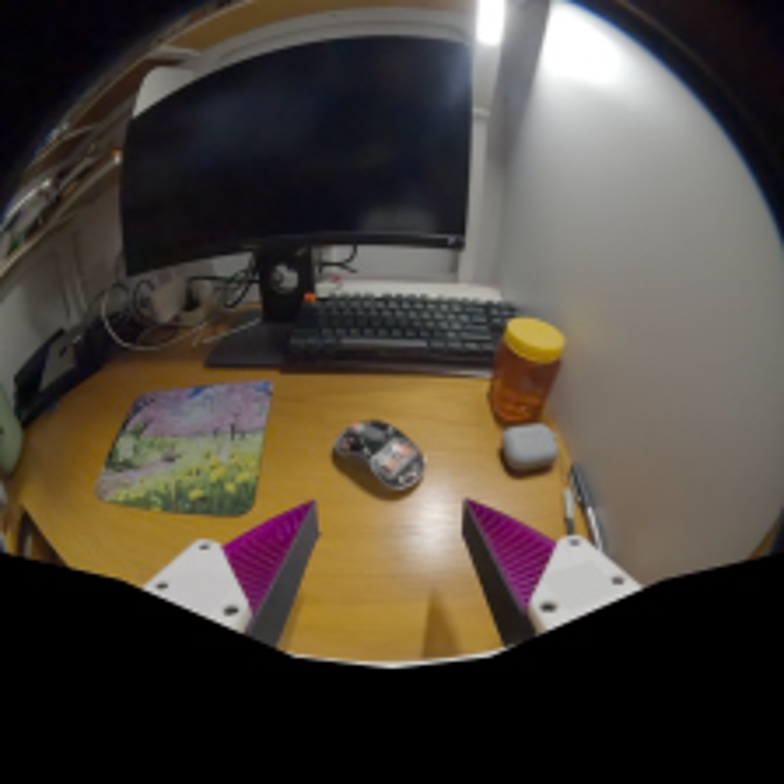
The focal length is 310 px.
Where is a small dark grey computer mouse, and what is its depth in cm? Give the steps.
Pixel: (393, 460)
Edges: (347, 430), (418, 474)
Size in the image = √((418 − 347)² + (474 − 430)²) = 84 px
True size ≈ 8.6 cm
Depth = focal length × true size ÷ size in the image = 310 × 8.6 ÷ 84 = 31.7 cm
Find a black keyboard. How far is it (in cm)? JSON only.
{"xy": [421, 334], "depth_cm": 43.1}
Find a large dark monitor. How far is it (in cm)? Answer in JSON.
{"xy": [348, 141], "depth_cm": 26.8}
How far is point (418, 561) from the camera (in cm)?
24.1
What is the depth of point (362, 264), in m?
0.64
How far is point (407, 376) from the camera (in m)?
0.44
